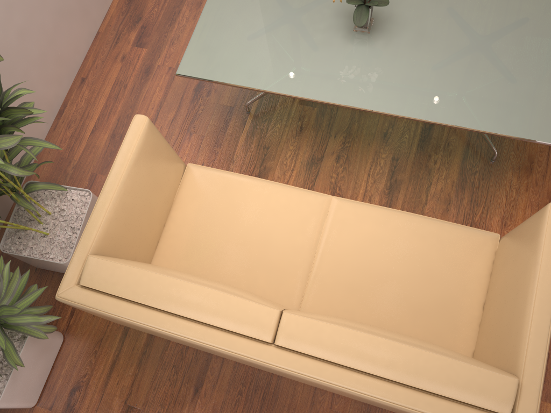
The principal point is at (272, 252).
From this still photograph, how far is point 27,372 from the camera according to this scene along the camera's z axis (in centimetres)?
241

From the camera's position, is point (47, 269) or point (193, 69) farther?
point (47, 269)

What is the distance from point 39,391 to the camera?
8.33ft

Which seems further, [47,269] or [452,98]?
[47,269]

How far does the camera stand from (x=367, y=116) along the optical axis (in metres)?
2.82

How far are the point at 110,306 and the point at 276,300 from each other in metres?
0.72

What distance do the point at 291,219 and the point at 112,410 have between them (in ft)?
4.52

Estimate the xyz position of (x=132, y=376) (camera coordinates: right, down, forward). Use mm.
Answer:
(-746, 661, 2530)

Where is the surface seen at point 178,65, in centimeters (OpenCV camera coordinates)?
(-61, -123, 312)

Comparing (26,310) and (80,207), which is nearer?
(26,310)

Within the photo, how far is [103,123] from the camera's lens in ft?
10.0

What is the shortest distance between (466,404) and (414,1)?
6.26ft

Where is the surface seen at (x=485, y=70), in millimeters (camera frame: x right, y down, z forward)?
(978, -835, 2173)

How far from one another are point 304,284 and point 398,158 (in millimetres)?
1048

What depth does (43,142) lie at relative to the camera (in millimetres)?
2151

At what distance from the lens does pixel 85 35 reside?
3205 millimetres

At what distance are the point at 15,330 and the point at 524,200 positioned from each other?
265 cm

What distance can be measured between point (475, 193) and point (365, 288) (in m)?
0.98

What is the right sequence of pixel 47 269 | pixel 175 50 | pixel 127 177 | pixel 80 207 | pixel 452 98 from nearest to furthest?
pixel 127 177
pixel 452 98
pixel 80 207
pixel 47 269
pixel 175 50

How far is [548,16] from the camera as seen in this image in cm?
221

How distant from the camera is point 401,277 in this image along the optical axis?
207cm

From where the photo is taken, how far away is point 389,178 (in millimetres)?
2678

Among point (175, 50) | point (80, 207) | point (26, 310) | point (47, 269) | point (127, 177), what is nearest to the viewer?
point (127, 177)
